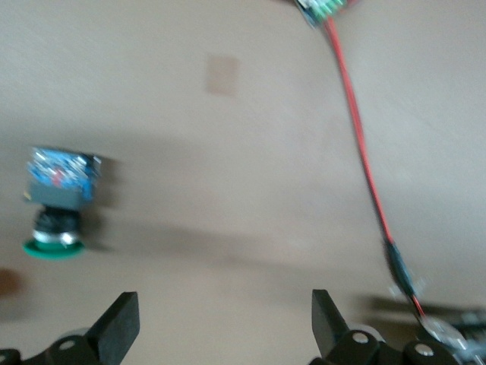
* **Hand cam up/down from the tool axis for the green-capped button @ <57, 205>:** up
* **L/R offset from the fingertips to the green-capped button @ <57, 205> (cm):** left 12
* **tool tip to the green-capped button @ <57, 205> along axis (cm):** 5
